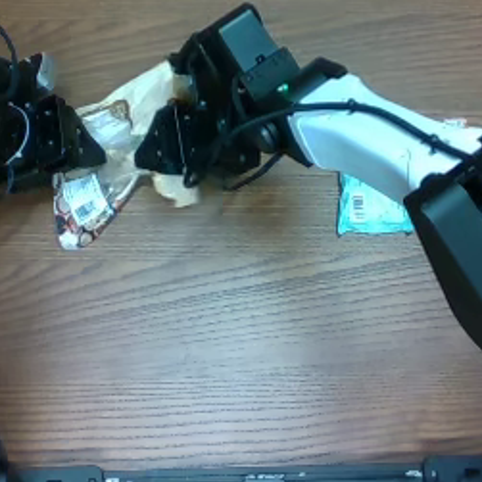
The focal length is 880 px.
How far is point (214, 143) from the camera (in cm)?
82.2
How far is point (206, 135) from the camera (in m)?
0.825
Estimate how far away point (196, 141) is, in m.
0.832
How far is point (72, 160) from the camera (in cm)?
83.3
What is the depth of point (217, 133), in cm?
81.5
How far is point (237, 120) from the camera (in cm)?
79.9
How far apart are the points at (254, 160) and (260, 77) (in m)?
0.150
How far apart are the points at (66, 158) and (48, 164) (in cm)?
1.8
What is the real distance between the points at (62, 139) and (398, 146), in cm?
35.8
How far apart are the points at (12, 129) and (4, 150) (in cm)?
2.1
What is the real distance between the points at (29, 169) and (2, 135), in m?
0.055
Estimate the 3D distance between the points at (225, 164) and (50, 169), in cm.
16.7
